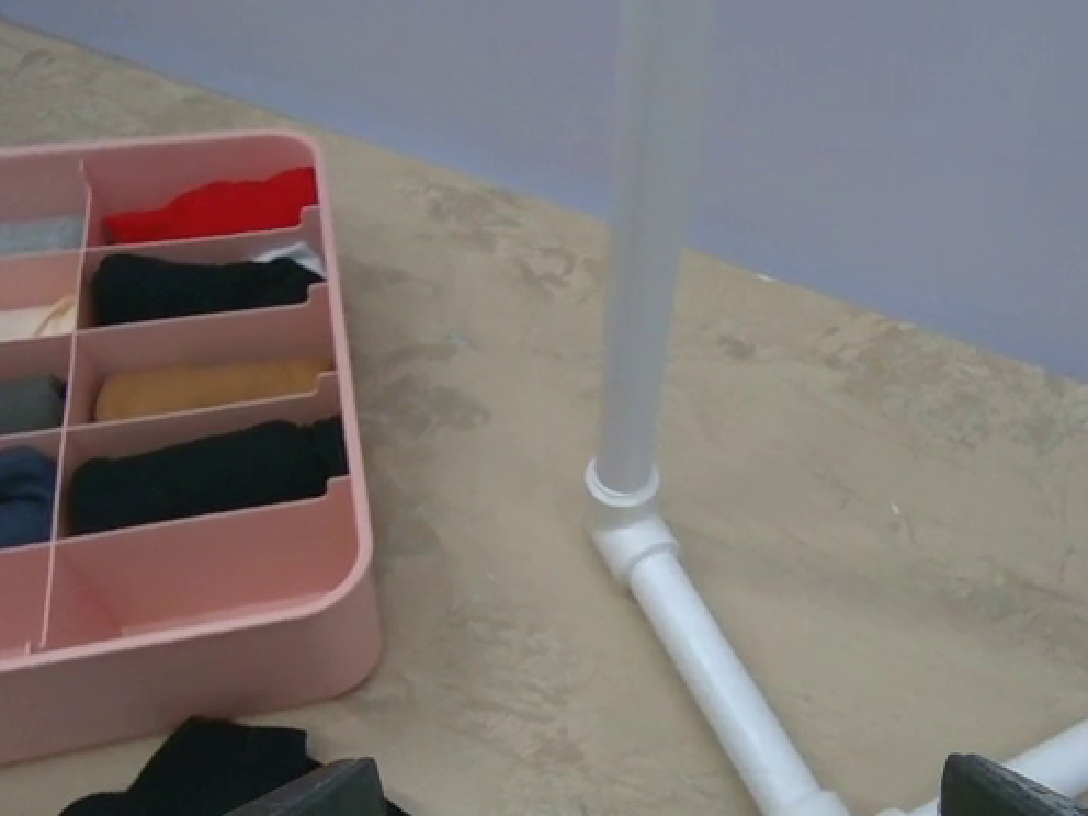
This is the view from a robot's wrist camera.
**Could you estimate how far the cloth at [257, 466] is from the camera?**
The depth is 15.3 in.

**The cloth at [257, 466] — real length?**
My estimate is 4.2 in.

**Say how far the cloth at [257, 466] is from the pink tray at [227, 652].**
I'd say 3.3 in.

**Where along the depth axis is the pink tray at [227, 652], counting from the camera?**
About 13.5 in.

